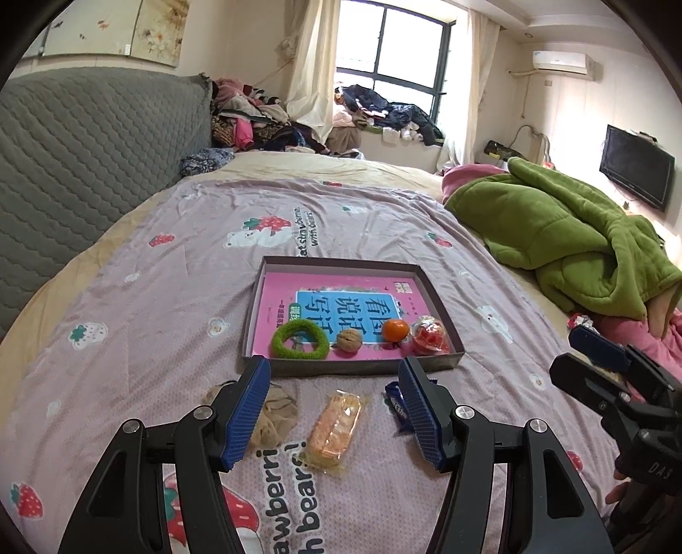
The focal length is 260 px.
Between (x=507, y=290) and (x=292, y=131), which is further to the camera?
(x=292, y=131)

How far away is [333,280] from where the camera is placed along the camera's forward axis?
1.569ft

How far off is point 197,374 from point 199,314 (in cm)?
11.2

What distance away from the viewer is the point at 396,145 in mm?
2537

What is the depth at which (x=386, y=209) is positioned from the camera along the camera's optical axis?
787 mm

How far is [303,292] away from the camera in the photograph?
0.443 metres

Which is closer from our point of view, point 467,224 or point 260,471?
point 260,471

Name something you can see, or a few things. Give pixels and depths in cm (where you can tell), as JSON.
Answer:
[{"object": "wrapped orange biscuit", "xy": [337, 426], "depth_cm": 24.1}, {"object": "shallow box", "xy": [354, 367], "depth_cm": 31.8}, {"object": "green ring", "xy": [301, 340]}, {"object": "blue snack packet", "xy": [395, 403], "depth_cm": 28.1}, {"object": "beige crumpled cloth", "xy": [275, 416], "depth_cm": 24.2}, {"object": "pink book", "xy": [333, 294], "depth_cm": 44.9}]

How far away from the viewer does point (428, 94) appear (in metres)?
2.629

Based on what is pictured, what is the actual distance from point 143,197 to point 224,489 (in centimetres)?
101.4

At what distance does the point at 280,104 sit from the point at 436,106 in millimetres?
2150

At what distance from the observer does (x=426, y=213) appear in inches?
31.80

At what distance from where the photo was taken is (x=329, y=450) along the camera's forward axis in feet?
0.720

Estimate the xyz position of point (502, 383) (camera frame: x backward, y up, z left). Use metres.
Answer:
(-0.319, -0.135, -0.246)

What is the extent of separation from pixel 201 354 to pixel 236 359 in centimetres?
4.8

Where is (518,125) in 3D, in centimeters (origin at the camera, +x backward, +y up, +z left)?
(-220.0, 208.3, -227.5)

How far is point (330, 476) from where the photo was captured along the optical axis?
0.214 meters
